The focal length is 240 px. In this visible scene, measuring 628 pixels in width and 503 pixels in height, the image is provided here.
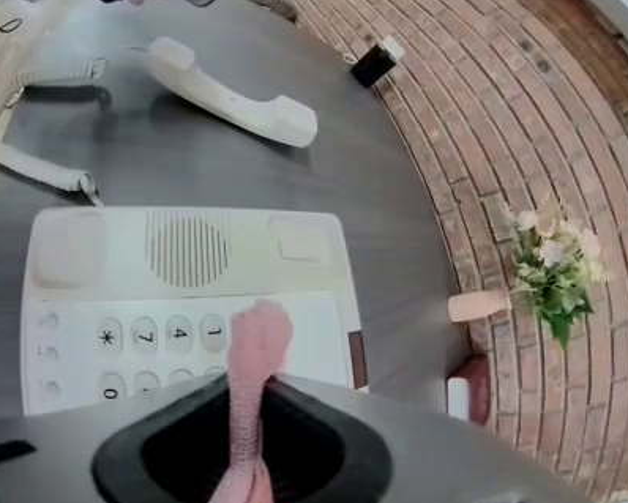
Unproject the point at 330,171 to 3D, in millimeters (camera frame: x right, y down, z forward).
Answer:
(26, -115, 339)

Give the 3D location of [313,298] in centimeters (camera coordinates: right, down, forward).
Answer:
(0.0, 3.0, 15.2)

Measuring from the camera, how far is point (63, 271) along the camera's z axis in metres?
0.081

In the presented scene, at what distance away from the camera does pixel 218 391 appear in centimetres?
7.6

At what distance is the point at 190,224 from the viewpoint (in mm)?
126

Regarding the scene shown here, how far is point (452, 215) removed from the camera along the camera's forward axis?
0.621 metres

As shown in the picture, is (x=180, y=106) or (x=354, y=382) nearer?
(x=354, y=382)

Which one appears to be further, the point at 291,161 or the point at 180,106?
the point at 291,161

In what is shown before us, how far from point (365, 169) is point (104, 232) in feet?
1.338

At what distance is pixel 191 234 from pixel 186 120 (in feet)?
0.497

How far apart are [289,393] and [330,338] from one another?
7.0 centimetres

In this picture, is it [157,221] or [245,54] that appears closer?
[157,221]

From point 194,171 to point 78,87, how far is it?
0.145m

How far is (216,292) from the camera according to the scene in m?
0.123

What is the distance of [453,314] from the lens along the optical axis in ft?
1.671

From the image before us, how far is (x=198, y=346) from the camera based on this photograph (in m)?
0.109

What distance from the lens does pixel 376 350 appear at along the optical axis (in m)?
0.292

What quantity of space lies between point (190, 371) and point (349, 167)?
1.192 feet

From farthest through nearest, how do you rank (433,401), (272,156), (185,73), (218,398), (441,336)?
(441,336)
(433,401)
(272,156)
(185,73)
(218,398)

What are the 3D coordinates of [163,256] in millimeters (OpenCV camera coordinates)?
(-82, 3, 113)

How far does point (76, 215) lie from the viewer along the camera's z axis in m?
0.091

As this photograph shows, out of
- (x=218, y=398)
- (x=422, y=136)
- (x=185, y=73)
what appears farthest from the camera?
(x=422, y=136)

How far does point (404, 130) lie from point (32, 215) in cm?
83.2
